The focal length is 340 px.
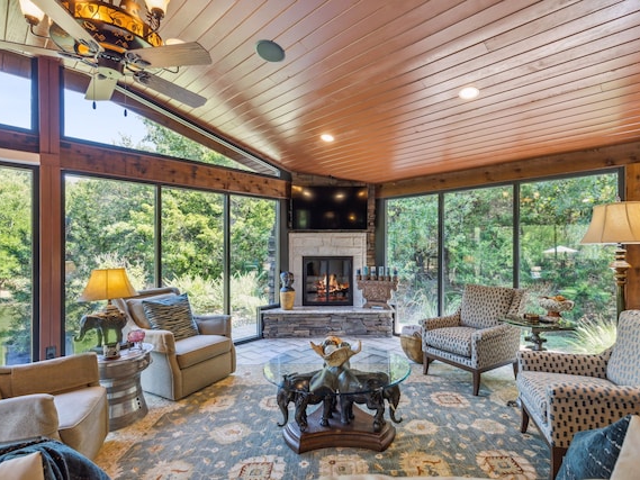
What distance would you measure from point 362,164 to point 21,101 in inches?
152

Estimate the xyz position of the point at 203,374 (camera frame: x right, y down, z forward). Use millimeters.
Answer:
(-1165, 1352, 3433)

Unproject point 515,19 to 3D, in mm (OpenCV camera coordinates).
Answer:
(1193, -1341, 2017)

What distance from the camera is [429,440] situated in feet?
8.17

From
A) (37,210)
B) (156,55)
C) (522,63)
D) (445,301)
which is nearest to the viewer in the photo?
(156,55)

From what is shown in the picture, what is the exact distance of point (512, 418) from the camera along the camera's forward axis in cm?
275

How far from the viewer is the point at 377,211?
5862 mm

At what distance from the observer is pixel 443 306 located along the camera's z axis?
201 inches

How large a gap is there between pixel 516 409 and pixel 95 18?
4.08 metres

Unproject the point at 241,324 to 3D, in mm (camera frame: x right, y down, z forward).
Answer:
(-1189, 1285, 5199)

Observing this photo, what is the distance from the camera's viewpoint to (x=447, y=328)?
3.70m

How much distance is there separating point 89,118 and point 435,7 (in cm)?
373

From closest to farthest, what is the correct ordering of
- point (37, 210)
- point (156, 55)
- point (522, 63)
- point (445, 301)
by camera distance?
point (156, 55) < point (522, 63) < point (37, 210) < point (445, 301)

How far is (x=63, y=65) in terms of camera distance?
3660mm

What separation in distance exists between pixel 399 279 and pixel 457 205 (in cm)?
152

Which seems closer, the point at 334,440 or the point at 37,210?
the point at 334,440

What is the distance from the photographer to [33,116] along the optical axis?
349cm

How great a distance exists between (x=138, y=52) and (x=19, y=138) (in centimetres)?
238

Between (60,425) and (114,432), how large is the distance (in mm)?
822

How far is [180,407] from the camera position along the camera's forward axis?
122 inches

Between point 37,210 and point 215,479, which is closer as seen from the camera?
point 215,479

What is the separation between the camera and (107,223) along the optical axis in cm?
396

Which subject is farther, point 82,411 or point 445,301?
point 445,301
